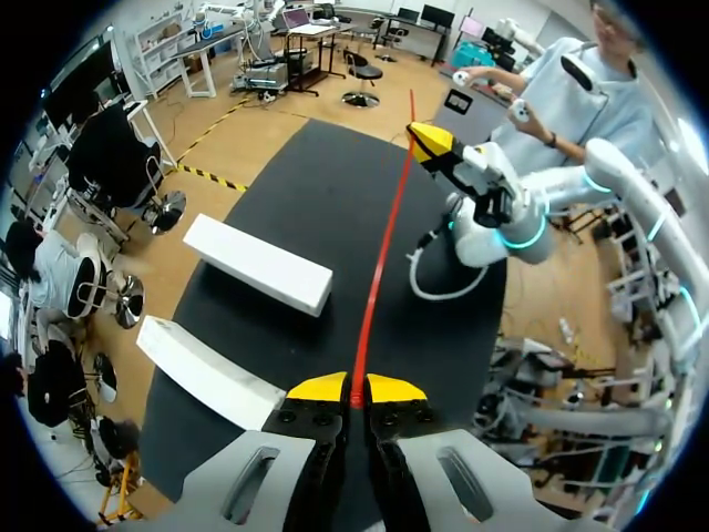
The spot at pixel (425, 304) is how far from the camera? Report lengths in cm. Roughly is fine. 47
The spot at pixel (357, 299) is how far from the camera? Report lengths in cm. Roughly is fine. 45
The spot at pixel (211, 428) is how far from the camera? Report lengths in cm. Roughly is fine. 32
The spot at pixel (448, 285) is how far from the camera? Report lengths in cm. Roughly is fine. 49
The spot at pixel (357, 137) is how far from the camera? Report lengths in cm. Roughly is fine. 61
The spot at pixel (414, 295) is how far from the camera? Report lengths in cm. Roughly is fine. 47
